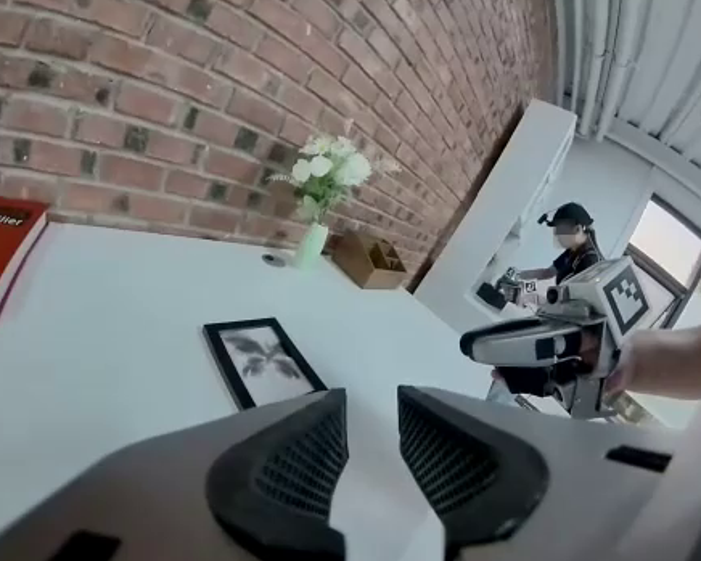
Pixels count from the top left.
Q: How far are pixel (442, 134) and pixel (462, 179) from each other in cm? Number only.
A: 37.9
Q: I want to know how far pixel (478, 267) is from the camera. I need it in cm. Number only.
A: 116.7
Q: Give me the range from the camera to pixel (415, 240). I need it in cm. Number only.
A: 115.1
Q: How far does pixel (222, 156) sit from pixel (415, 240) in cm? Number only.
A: 93.4
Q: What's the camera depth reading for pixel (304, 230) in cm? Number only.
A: 67.0
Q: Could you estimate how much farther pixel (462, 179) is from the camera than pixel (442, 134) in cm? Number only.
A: 30.8
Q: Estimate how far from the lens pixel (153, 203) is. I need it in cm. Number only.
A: 37.9
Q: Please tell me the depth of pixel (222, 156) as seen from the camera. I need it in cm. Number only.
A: 41.3
